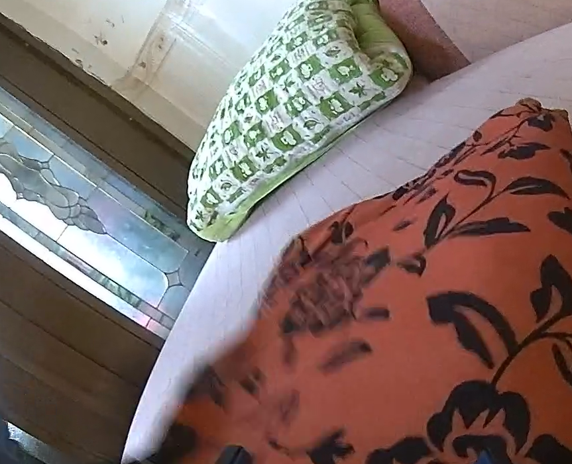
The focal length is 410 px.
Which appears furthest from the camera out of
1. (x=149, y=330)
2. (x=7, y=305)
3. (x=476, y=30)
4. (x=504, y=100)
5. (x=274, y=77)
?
(x=149, y=330)

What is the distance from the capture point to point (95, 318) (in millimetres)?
1131

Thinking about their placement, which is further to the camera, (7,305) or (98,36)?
(98,36)

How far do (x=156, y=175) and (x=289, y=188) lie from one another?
2.474 feet

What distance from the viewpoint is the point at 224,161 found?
739 mm

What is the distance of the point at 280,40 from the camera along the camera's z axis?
0.690 metres

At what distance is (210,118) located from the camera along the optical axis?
1418 mm

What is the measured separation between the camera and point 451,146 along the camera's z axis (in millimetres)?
429

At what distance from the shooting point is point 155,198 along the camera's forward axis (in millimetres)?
1340

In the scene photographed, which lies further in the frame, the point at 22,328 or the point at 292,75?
the point at 22,328

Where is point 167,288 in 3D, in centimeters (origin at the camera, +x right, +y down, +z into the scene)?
(-38.0, 16.5, 127.6)

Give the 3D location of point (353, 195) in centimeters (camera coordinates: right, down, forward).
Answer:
(8.5, -4.8, 52.6)

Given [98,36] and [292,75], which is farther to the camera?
[98,36]

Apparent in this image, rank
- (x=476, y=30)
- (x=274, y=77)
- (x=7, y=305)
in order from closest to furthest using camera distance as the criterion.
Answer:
(x=476, y=30), (x=274, y=77), (x=7, y=305)

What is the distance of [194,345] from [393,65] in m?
0.536

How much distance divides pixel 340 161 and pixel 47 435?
41.34 inches

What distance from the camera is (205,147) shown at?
2.662 feet

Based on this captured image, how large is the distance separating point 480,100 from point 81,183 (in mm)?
1192

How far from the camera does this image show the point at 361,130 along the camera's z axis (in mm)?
677

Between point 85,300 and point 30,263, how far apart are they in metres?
0.214

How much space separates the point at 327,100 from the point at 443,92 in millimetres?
173

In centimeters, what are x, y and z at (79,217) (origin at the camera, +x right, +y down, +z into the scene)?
(-66.2, -8.4, 121.8)

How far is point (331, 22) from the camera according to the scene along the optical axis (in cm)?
62.7
